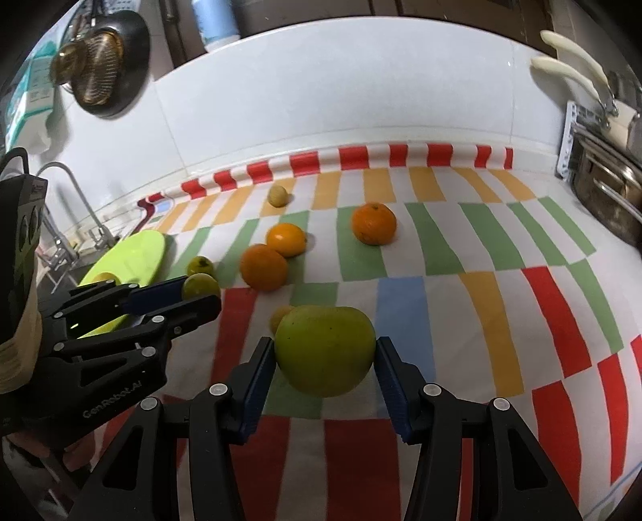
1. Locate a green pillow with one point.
I can't see the green pillow here.
